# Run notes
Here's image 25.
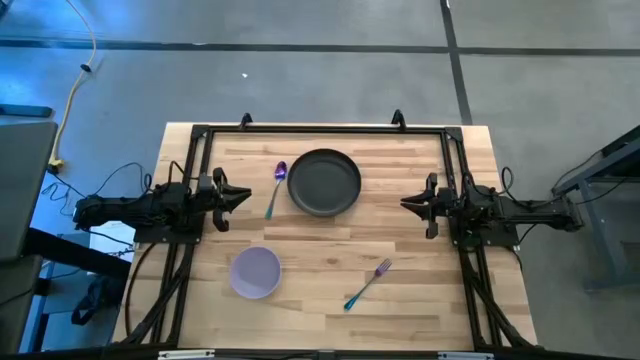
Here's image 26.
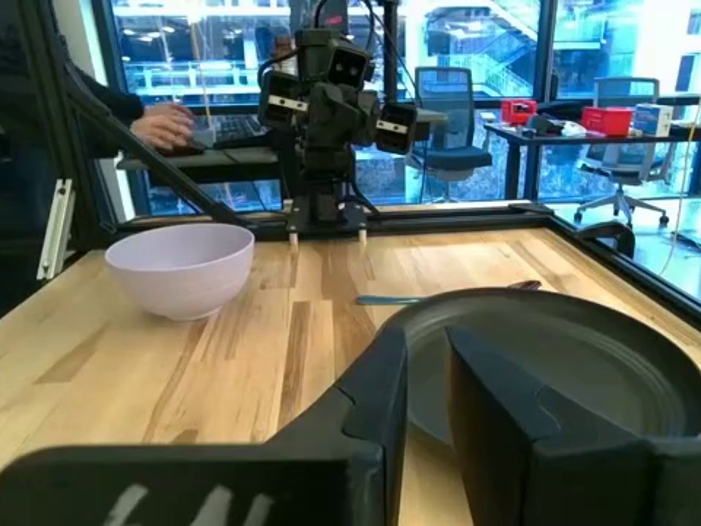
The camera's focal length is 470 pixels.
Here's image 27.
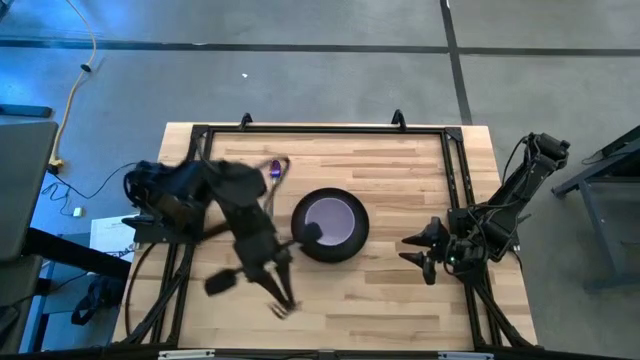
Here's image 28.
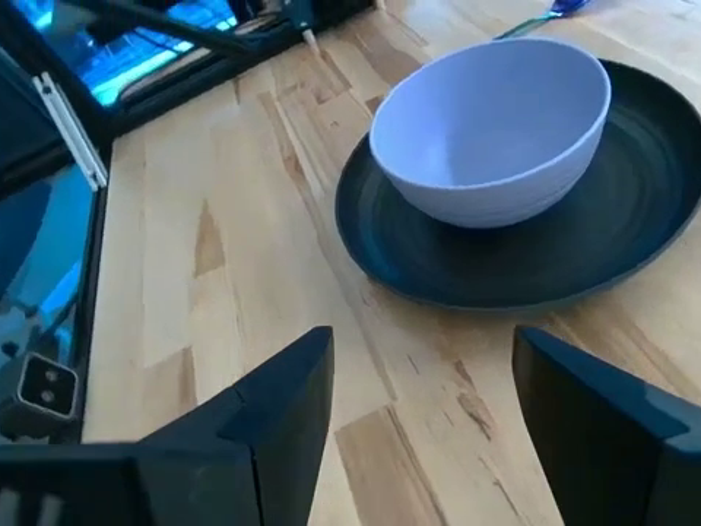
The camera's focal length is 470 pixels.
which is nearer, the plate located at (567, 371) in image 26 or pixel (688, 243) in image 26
That's the plate located at (567, 371) in image 26.
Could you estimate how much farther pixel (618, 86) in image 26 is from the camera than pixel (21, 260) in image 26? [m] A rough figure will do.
Just about 2.6 meters.
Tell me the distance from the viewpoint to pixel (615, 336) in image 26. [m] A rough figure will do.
0.4 meters or so.
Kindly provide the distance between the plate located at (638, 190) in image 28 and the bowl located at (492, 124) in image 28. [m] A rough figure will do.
Around 0.1 meters.
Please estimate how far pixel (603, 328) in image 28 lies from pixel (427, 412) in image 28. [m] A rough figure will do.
roughly 0.1 meters
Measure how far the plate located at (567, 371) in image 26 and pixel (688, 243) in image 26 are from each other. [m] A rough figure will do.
Straight line: 3.6 meters.
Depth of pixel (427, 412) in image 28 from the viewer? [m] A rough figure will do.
Roughly 0.3 meters from the viewpoint.
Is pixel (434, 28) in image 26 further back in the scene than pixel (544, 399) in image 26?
Yep
